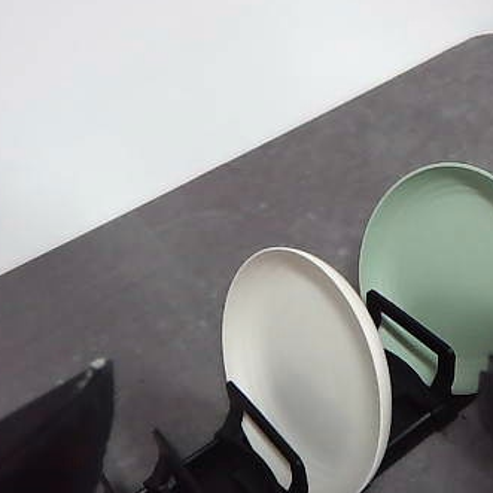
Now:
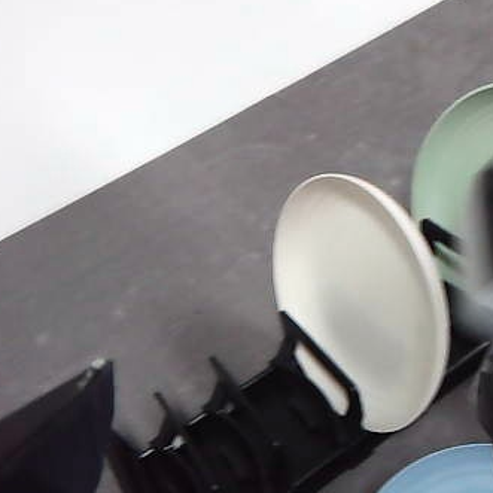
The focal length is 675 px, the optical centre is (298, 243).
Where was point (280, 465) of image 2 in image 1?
out of view
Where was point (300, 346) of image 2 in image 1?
[245, 418]
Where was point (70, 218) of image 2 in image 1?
[16, 282]
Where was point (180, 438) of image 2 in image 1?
out of view
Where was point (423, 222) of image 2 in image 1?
[369, 294]
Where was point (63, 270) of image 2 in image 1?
[5, 336]
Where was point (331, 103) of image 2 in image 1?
[283, 173]
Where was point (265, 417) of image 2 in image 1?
[209, 492]
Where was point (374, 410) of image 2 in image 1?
[318, 484]
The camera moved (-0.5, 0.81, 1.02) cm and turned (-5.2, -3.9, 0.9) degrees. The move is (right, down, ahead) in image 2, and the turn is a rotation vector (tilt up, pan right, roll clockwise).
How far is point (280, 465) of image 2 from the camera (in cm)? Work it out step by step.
Same point in image 1: out of view, so can't triangulate
Depth by eye ≈ 51.5 cm
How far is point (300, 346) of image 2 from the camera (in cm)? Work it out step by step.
Same point in image 1: (245, 418)
Lens distortion: small
With the camera's turn undone = (245, 418) rotated by (5.2, 3.9, -0.9) degrees = (294, 354)
Shift in y = 354 − 346 = 8 px, too small to triangulate
Depth by eye ≈ 56.7 cm
